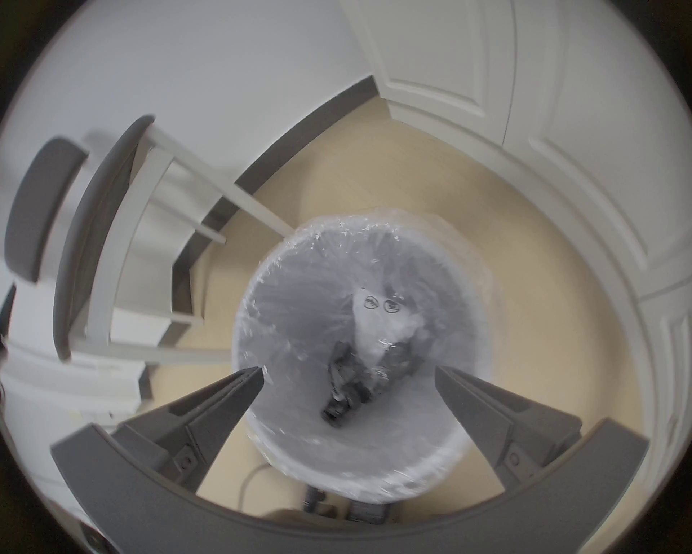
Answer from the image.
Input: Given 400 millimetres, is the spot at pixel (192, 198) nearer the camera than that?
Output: No.
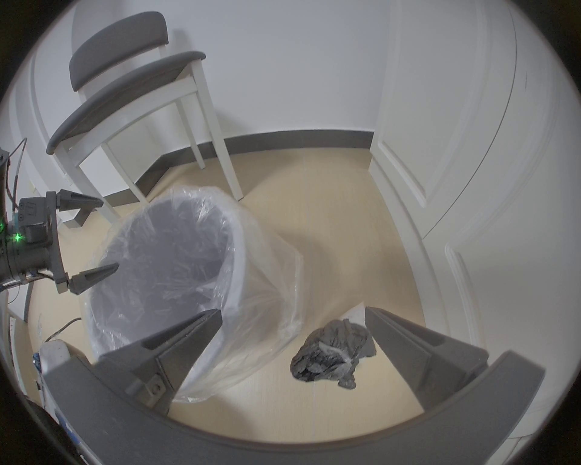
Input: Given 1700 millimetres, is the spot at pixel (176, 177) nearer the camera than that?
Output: Yes.
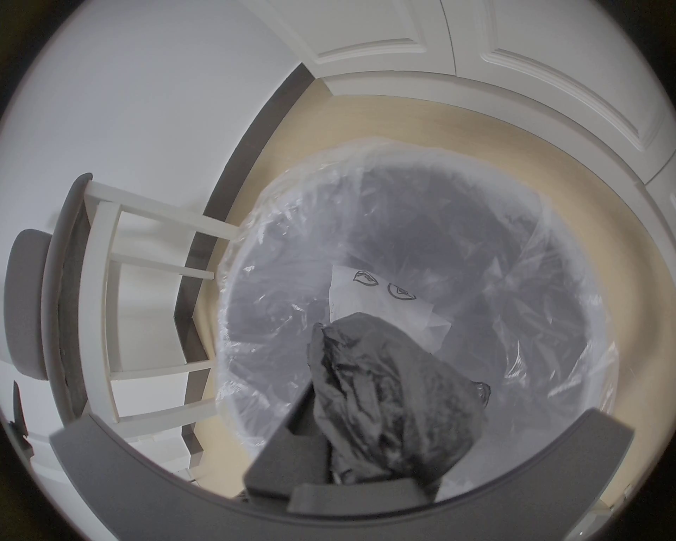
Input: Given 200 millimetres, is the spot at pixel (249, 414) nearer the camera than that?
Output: Yes.
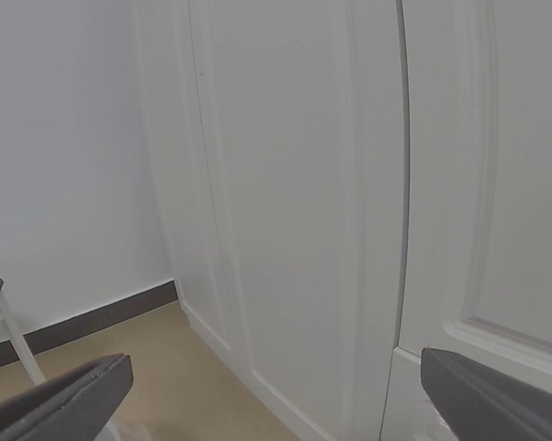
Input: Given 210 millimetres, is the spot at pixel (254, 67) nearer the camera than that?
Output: No.
